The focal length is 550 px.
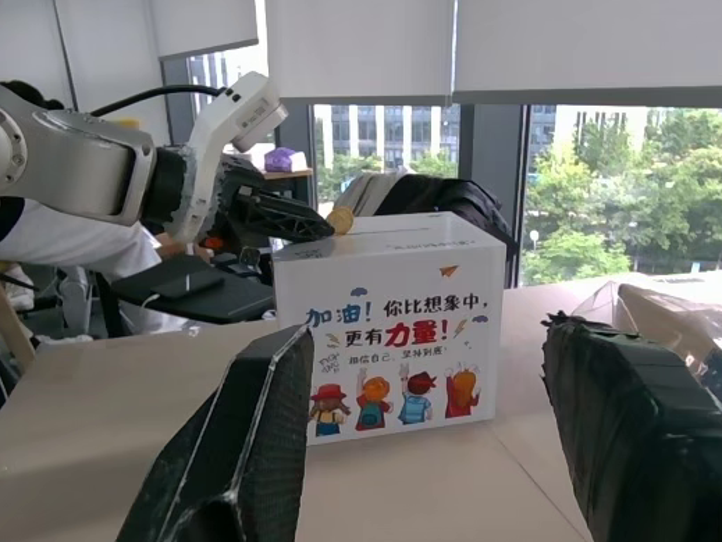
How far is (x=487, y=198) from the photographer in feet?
3.004

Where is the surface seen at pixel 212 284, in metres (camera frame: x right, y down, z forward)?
(-0.255, 0.023, 0.949)

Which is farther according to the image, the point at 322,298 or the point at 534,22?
the point at 534,22

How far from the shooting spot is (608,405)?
73mm

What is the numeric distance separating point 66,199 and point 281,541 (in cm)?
30.8

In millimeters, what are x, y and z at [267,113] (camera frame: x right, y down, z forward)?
(-63, -106, 378)

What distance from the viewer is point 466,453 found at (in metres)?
0.406

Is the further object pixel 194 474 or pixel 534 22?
pixel 534 22

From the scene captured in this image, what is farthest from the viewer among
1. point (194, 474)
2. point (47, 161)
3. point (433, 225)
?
point (433, 225)

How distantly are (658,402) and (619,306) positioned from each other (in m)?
0.374

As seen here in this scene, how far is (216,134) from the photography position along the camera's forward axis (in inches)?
14.23

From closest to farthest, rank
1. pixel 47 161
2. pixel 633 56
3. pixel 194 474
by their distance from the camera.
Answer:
pixel 194 474 < pixel 47 161 < pixel 633 56

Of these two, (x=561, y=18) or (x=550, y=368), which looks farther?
(x=561, y=18)

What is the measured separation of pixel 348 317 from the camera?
0.384 metres

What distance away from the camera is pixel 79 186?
325mm

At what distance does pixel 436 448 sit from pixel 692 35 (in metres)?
0.628

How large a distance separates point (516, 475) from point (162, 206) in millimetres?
307

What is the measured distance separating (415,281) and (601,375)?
1.019ft

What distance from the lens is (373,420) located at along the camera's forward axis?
418 mm

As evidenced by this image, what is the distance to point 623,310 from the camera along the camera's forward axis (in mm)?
401

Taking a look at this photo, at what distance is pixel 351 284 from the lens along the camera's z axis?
0.375 meters

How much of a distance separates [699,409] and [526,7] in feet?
3.255

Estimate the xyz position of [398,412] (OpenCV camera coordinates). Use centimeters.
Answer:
(2.9, 10.9, 42.1)
